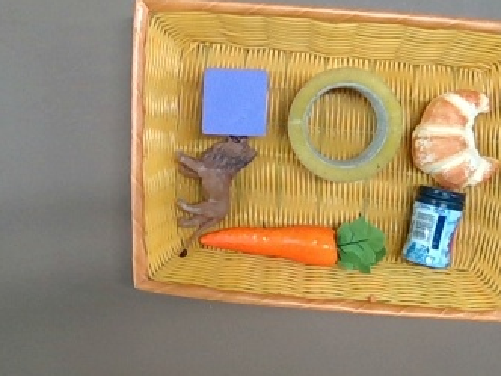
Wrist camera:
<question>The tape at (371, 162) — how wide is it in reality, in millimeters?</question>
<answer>Around 112 millimeters, I'd say.</answer>
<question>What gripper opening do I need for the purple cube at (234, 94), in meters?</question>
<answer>Looks like 0.059 meters.</answer>
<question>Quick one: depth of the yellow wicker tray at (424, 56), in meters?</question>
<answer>Roughly 0.578 meters from the viewpoint.</answer>
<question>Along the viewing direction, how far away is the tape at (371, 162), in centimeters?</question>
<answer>58.0 centimeters, roughly.</answer>
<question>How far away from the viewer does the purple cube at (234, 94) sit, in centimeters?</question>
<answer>I'd estimate 54.0 centimeters.</answer>
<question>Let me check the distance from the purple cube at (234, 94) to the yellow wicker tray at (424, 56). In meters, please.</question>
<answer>Roughly 0.195 meters.</answer>
